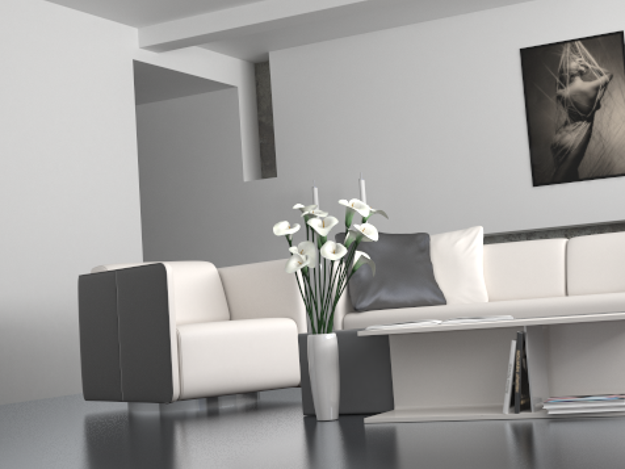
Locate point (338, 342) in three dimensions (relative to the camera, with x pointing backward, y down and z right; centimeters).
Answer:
(-445, 41, 10)

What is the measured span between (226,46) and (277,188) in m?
1.19

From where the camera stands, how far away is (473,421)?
12.6 ft

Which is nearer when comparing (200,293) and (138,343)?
(138,343)

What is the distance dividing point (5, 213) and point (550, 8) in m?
4.01

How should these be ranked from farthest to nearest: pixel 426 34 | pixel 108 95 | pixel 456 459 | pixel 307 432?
pixel 426 34 > pixel 108 95 > pixel 307 432 > pixel 456 459

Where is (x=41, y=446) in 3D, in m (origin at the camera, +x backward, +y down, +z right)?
(-4.08, 0.73, -0.94)

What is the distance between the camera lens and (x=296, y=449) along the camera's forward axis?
3392 mm

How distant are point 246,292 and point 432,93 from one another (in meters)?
3.28

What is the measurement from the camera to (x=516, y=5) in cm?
826

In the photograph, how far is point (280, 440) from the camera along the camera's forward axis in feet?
12.1

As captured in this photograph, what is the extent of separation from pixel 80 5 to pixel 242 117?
2144mm

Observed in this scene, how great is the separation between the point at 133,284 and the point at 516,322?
210 centimetres

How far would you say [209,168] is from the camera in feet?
31.1

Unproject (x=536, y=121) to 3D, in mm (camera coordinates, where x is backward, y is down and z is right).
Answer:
(-8160, -803, 1590)

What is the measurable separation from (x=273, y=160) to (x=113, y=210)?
2048 millimetres

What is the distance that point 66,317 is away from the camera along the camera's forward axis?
7287 mm

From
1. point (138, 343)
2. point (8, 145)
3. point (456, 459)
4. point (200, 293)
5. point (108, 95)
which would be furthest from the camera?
point (108, 95)

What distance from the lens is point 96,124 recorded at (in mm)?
7710

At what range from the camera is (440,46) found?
853cm

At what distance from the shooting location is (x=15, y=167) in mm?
6989

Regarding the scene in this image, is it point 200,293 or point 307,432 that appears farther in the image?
point 200,293

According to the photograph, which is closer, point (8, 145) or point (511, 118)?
point (8, 145)
